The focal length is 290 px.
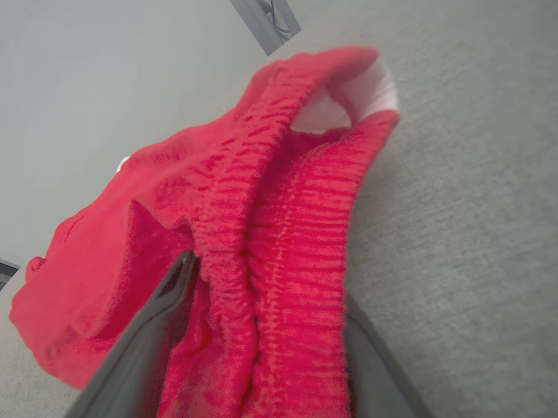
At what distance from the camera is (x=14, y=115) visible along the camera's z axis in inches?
20.56

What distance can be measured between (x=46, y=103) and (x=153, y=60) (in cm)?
24.6

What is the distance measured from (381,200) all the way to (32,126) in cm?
73.7

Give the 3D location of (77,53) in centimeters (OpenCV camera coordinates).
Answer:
(-35.9, -28.0, 46.5)

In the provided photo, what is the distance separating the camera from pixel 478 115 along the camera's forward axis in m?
0.096

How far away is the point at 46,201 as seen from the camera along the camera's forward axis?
0.700 metres

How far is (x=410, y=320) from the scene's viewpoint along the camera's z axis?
0.256 feet

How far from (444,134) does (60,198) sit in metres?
0.874

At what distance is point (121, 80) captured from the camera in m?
0.510

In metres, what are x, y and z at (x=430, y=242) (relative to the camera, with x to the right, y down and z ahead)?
(0.042, 0.009, 0.084)

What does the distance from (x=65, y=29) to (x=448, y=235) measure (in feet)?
2.044

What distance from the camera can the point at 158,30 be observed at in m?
0.462

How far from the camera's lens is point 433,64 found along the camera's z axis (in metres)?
0.121

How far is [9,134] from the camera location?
0.549m

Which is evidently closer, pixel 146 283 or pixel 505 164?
pixel 505 164

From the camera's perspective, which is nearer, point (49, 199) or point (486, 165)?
point (486, 165)

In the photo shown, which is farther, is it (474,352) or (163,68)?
(163,68)
